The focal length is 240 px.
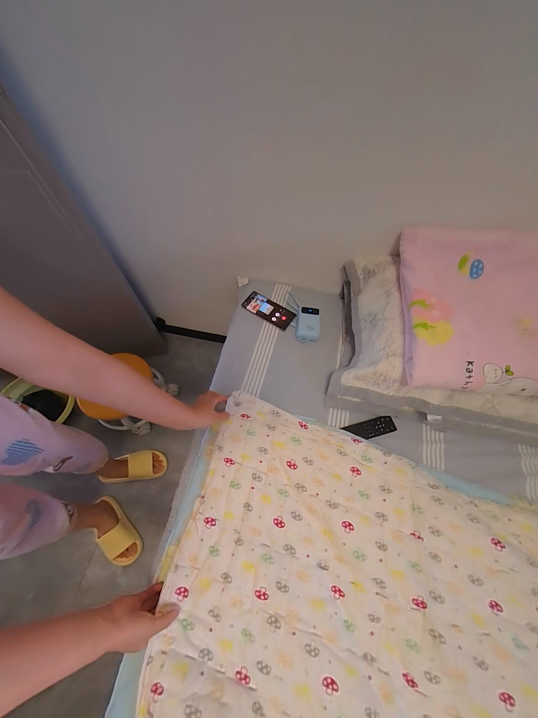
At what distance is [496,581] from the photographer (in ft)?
1.454

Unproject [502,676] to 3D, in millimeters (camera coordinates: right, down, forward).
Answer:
(372, 504, 385)

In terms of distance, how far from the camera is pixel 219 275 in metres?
0.812

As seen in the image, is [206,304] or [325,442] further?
[206,304]

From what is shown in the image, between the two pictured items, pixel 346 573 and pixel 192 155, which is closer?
pixel 192 155

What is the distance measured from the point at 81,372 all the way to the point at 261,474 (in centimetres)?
38.6

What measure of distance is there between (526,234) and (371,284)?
0.323 meters

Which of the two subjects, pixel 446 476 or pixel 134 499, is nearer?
pixel 446 476

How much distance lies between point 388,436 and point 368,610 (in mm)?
328

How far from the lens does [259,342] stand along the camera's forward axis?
0.718 metres

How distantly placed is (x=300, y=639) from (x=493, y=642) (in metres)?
0.321

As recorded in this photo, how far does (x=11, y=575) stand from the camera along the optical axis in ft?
2.362

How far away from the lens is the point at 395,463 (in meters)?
0.541

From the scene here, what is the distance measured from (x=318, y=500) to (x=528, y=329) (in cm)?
54.5

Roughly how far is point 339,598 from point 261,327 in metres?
0.628

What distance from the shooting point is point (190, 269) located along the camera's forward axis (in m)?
0.813

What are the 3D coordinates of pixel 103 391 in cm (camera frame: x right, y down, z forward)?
(-25.1, 5.0, 36.7)

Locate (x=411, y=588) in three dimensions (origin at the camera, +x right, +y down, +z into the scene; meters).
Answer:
(0.260, 0.417, 0.440)

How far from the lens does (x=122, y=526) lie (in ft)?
2.653

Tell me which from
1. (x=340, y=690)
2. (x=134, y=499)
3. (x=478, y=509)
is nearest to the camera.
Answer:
(x=340, y=690)

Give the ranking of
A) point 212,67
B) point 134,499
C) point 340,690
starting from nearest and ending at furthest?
point 212,67
point 340,690
point 134,499

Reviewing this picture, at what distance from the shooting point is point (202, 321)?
1.080m

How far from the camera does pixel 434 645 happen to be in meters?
0.407
